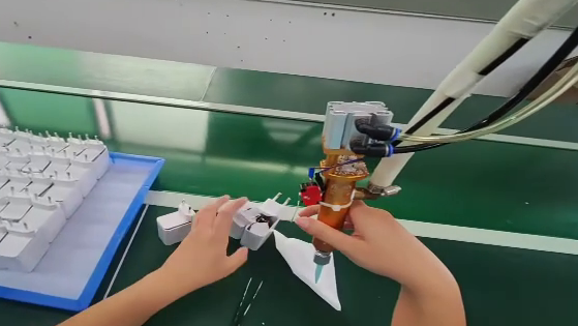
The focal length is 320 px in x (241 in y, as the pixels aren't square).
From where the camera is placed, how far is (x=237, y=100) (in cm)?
174.0

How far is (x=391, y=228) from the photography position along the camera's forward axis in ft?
1.003

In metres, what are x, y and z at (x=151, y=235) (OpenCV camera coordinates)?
(-0.220, 0.154, 0.479)

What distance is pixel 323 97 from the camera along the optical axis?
1.984 meters

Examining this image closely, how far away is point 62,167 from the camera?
465 mm

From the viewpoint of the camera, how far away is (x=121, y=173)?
53.1 centimetres

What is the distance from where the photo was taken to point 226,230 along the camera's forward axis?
360mm

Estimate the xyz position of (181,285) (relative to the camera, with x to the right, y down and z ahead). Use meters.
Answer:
(-0.111, 0.169, 0.312)

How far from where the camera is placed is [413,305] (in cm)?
29.1

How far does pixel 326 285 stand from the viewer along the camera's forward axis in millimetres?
464

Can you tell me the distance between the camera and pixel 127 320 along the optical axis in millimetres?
282

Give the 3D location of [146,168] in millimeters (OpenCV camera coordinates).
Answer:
(-251, 12, 535)
